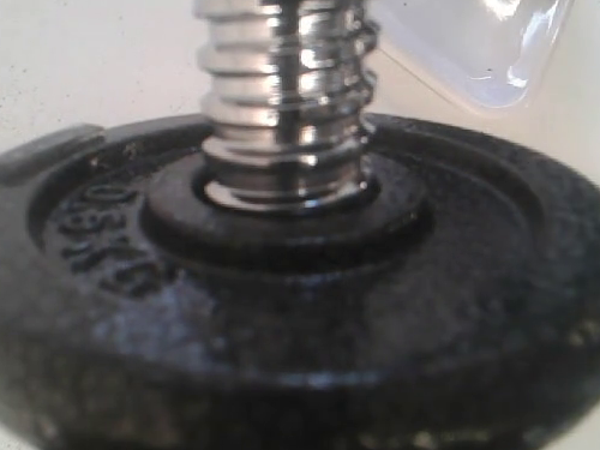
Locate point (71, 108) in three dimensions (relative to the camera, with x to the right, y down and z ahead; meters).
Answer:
(-0.073, -0.037, 0.185)

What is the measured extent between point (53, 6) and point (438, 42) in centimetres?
14.7

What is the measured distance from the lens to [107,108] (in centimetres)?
19.0

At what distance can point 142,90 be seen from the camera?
19.6 cm

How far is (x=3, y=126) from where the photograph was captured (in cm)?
17.7

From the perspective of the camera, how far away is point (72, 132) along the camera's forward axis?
0.577 ft

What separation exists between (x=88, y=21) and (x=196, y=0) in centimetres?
3.7

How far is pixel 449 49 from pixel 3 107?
170 millimetres

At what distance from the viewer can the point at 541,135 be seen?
0.27 meters

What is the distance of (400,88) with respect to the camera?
235mm

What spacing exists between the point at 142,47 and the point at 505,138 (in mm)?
154

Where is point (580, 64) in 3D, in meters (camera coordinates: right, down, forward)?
(0.130, -0.075, 0.281)

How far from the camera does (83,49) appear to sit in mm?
190

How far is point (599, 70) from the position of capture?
286 millimetres

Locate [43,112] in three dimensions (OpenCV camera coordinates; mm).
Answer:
(-80, -35, 182)

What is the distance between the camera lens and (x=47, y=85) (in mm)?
184

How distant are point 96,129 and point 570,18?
0.729ft
